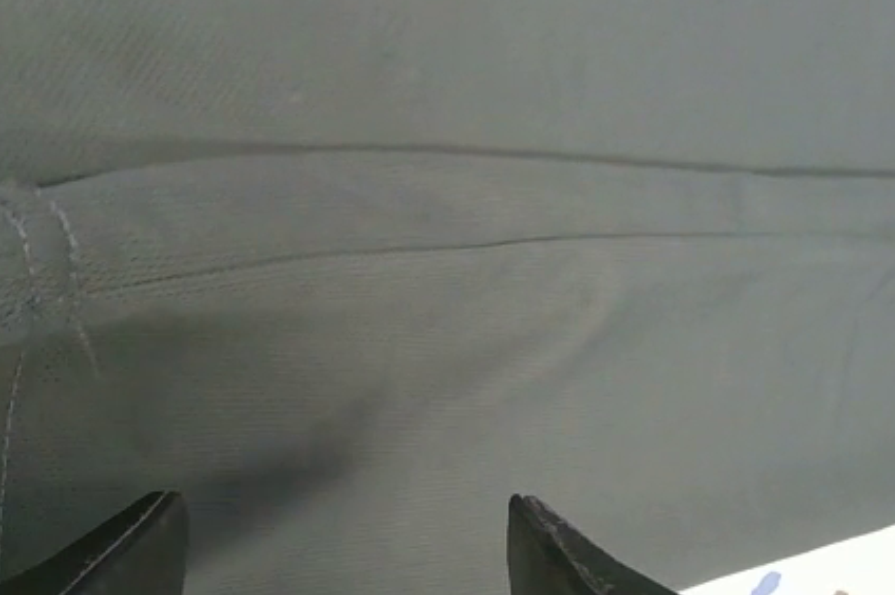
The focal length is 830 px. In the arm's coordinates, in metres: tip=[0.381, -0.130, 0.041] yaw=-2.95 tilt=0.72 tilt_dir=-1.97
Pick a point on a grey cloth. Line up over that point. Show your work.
Grey cloth: at (355, 203)
Where the gripper would land: (294, 463)
Offset right in the image ~ 0.013 m
Offset up in the image ~ 0.052 m
Image right, in the arm's axes = (cos(yaw), sin(yaw)) = (cos(-2.95), sin(-2.95)) = (-0.982, -0.190)
Image up, in the arm's axes = (-sin(yaw), cos(yaw)) = (0.190, -0.982)
Move = offset right * image right + offset up * image up = 0.013 * (-0.982, -0.190) + 0.052 * (0.190, -0.982) = (-0.003, -0.054) m
Target = tip + move = (0.381, -0.130) + (-0.003, -0.054) = (0.378, -0.184) m
Distance to move = sqrt((-0.003)**2 + (-0.054)**2) = 0.054 m
Lined up before the move (within 0.02 m)? 0.054 >= 0.02, so no
